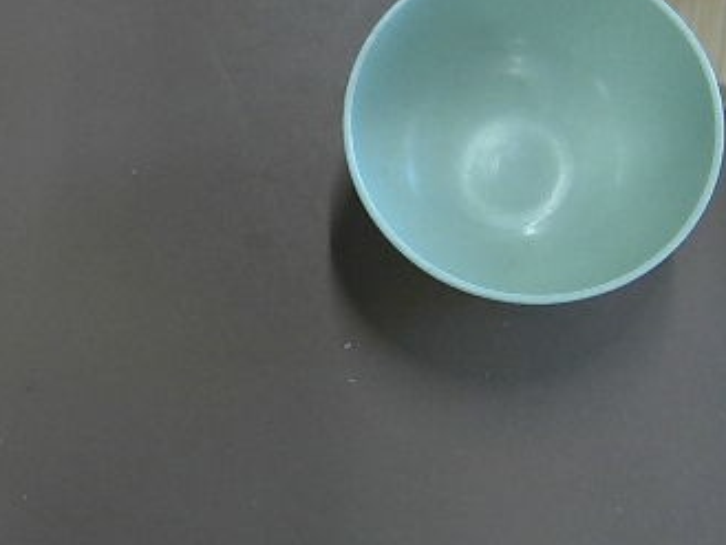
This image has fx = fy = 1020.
How far away from the viewer does the spot at pixel column 402, row 475 sit?
Answer: roughly 16.1 inches
At what distance from the camera does the spot at pixel column 572, row 274 appear?
Answer: roughly 15.3 inches
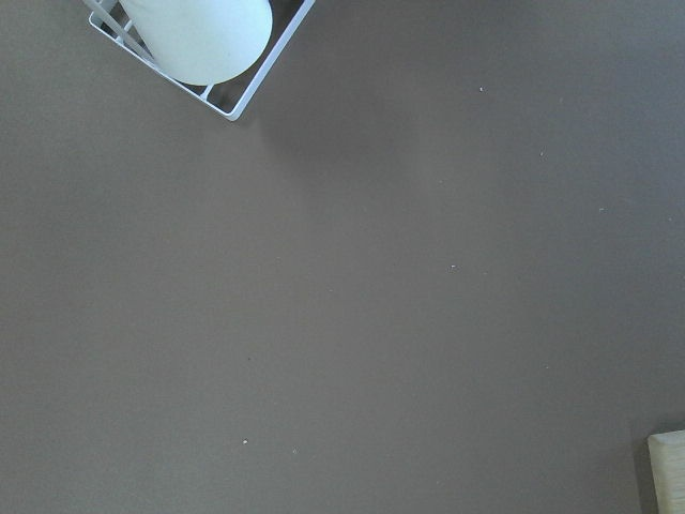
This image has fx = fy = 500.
How far away from the viewer does the spot at pixel column 304, row 358 sit?
Answer: roughly 14.9 inches
At what distance from the camera does the spot at pixel column 212, row 152 appear?
Answer: roughly 15.0 inches
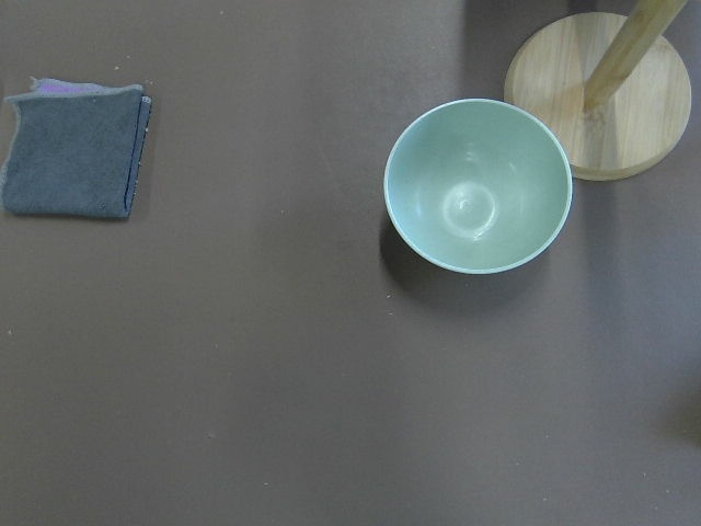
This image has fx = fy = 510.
How far away from the viewer does the spot at pixel column 305, row 75 sit?
Answer: roughly 18.3 inches
At what distance from the camera does the spot at pixel column 280, row 69 appear?
Answer: roughly 18.4 inches
